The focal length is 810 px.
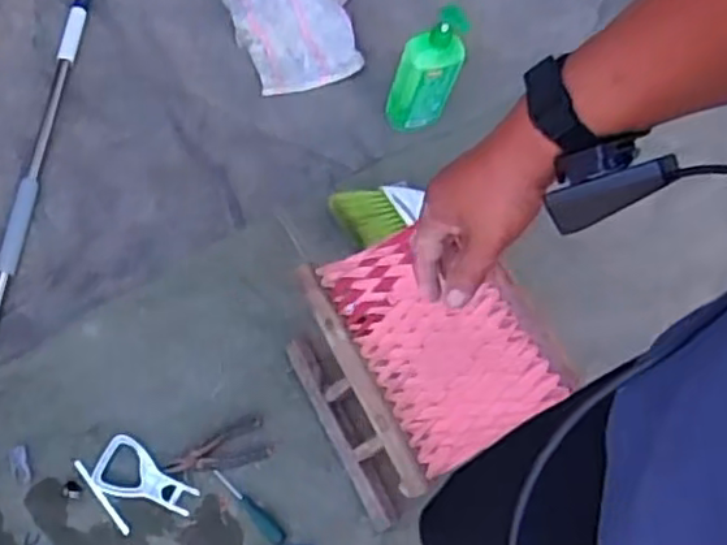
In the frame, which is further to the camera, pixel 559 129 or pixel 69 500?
pixel 69 500

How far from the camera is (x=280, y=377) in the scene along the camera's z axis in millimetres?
1280

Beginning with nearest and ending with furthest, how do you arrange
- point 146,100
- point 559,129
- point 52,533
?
point 559,129 → point 52,533 → point 146,100

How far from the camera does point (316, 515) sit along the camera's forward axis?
3.967 feet

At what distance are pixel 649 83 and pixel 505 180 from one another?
0.356ft

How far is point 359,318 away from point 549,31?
0.962 meters

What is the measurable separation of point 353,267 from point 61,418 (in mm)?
531

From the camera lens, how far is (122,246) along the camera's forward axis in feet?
4.445

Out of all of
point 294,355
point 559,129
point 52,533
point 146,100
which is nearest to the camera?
point 559,129

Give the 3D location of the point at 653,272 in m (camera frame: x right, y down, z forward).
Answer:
(0.491, 0.005, 1.539)

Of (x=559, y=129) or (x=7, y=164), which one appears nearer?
(x=559, y=129)

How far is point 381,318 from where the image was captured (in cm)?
104.3

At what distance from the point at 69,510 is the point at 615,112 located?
38.28 inches

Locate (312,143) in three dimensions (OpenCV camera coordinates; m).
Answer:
(-0.099, -0.231, 1.488)

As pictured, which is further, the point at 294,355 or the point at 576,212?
the point at 294,355

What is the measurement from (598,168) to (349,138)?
1.009 meters

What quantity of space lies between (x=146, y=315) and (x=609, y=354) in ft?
2.729

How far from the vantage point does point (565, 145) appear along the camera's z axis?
0.510 meters

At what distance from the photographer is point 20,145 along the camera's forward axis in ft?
4.653

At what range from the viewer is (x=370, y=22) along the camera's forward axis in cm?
159.1

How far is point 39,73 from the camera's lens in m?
1.548

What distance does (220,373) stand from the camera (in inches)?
50.05

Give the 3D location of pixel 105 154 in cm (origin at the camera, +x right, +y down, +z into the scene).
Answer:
(-47.4, -21.8, 143.6)
